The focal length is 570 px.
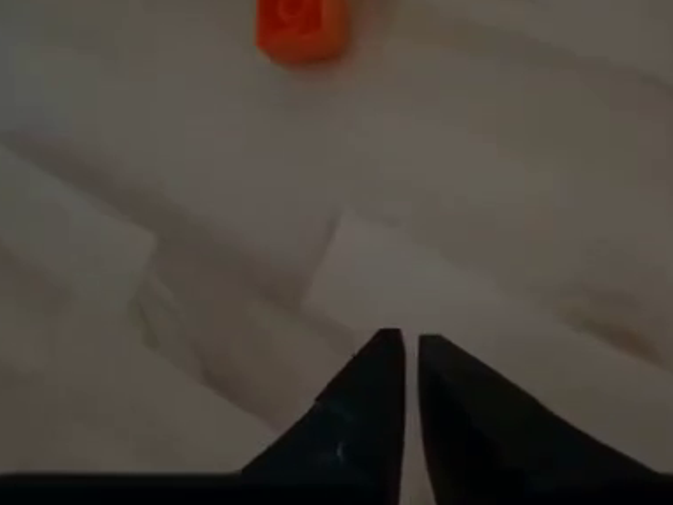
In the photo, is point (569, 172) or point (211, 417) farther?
point (211, 417)

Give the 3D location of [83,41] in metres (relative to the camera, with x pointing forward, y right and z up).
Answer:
(0.303, -0.131, 0.110)

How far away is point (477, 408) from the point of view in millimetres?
79

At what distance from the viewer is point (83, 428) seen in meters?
0.275

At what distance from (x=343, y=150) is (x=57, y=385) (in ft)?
0.593

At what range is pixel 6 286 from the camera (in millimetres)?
303

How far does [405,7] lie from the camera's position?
23.8 cm

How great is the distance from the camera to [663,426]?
0.186 m

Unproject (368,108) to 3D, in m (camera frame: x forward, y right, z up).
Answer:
(0.239, 0.013, 0.060)

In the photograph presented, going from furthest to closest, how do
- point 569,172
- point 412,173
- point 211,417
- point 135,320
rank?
point 135,320 > point 211,417 > point 412,173 > point 569,172

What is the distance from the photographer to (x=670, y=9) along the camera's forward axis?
0.656 ft

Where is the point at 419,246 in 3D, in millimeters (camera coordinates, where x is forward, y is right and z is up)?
(224, 33, 2)

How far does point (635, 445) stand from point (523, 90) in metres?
0.133

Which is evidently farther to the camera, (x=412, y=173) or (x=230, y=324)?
(x=230, y=324)

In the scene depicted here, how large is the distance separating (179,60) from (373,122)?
0.350 feet

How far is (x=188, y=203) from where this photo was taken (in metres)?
0.267

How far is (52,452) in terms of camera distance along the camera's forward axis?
0.280m

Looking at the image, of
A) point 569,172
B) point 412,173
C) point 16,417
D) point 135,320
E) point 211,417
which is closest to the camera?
point 569,172

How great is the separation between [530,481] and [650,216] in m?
0.164

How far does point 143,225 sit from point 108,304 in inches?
1.64

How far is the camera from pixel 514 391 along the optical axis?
78 millimetres

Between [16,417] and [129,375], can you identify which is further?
[16,417]

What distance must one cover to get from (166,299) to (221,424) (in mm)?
62
